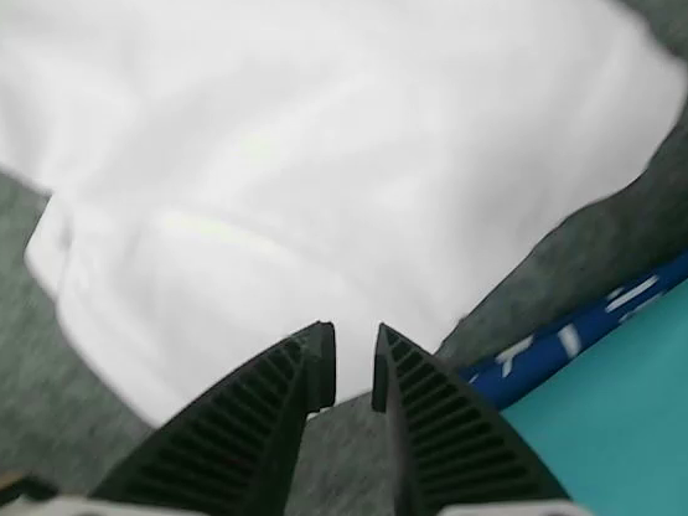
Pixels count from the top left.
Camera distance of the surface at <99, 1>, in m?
0.181 m
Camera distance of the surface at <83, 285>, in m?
0.216 m
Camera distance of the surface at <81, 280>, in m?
0.215 m
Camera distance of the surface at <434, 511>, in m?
0.078 m
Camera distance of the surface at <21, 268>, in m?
0.213 m
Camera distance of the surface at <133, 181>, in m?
0.202 m
